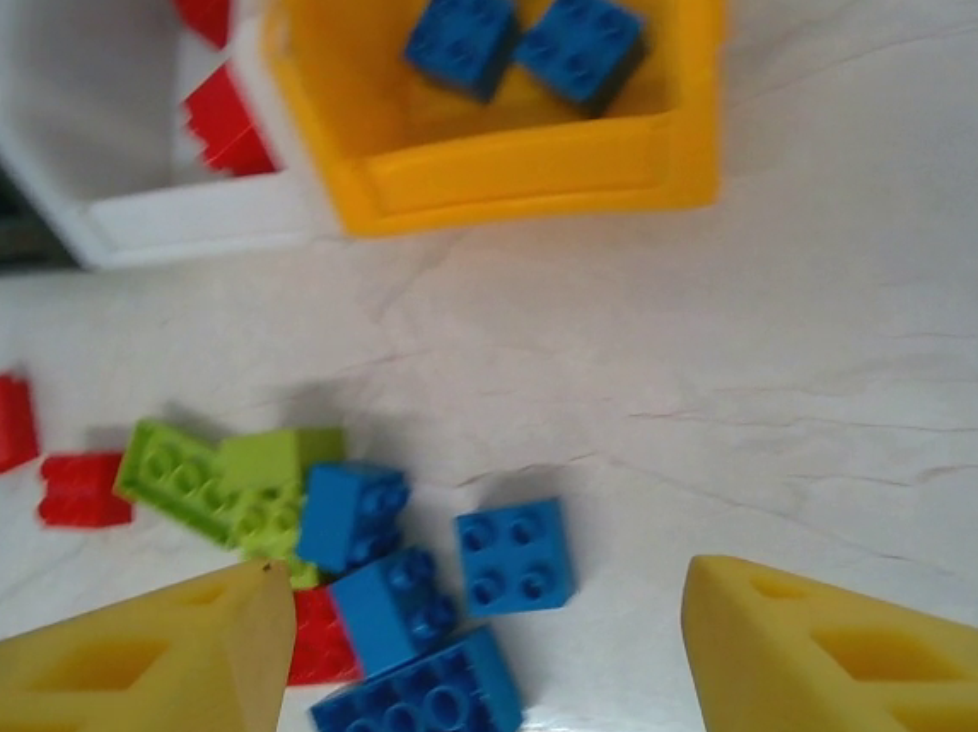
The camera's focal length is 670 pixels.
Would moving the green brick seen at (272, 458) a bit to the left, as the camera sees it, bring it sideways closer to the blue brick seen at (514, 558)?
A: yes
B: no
B
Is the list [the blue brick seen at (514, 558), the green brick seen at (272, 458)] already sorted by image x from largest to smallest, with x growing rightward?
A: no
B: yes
B
